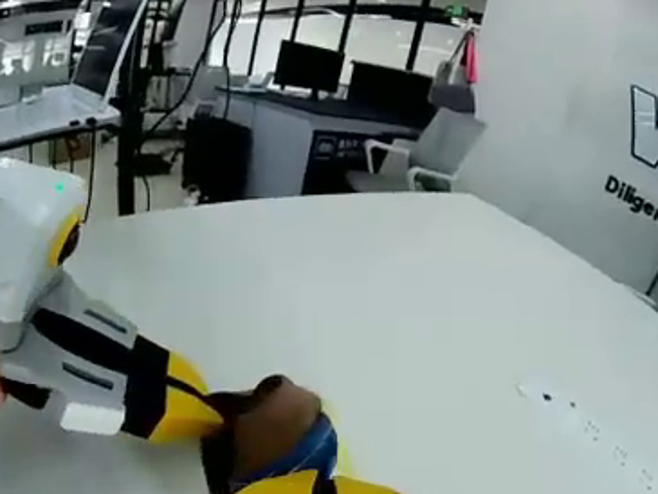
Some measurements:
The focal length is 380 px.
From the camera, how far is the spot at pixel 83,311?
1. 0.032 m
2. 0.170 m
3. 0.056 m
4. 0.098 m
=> 2
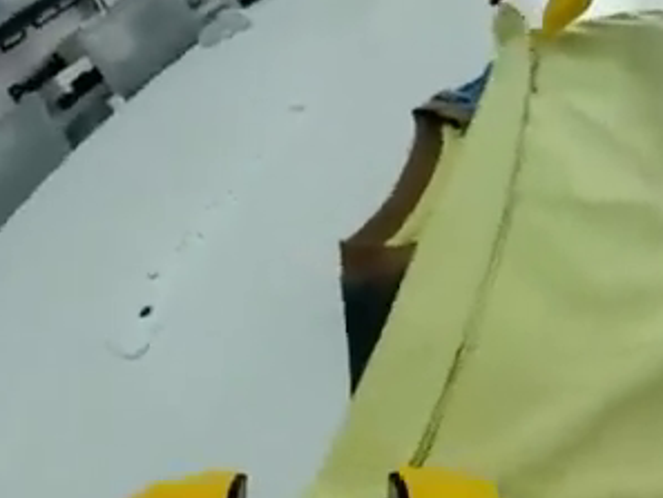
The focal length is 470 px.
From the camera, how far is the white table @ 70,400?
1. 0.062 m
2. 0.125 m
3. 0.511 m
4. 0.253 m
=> 4
